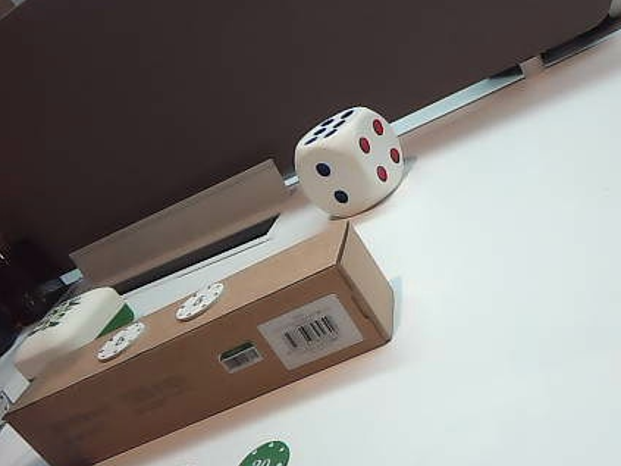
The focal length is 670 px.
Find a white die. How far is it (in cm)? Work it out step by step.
Position in the image: (348, 163)
Endpoints: (304, 193), (395, 132)
Apparent span = √((395 - 304)² + (193 - 132)²) = 110 px
Physical span ≈ 11.0 cm
Depth = focal length · physical span / apparent span = 670 · 11.0 / 110 = 67.0 cm
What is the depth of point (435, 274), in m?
0.486
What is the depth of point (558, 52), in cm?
76.3
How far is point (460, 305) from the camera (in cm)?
43.3
